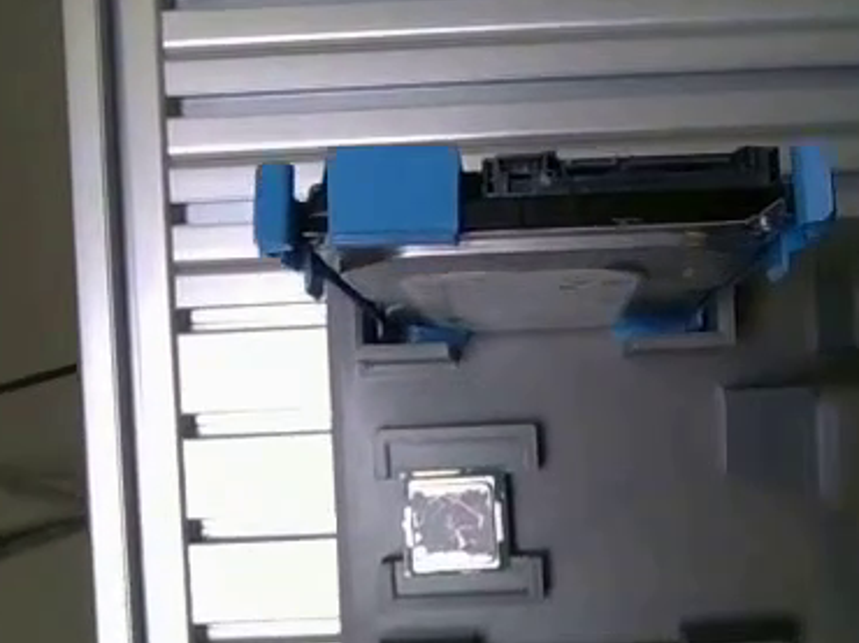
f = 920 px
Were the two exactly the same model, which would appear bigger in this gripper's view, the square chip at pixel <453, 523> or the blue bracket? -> The blue bracket.
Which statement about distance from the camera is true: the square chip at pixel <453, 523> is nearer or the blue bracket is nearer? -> The blue bracket is nearer.
